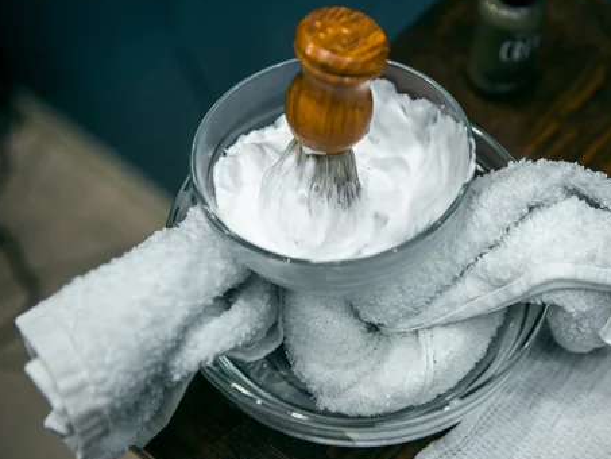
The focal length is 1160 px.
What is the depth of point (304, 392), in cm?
49.9
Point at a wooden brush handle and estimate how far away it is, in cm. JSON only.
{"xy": [335, 78], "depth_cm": 41.7}
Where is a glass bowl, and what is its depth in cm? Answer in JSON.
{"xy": [383, 429], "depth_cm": 48.6}
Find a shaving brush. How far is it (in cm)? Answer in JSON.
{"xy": [327, 123], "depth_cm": 43.2}
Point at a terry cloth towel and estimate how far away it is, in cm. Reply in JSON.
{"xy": [368, 335], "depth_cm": 49.0}
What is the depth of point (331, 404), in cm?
48.6
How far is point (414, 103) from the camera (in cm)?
49.8
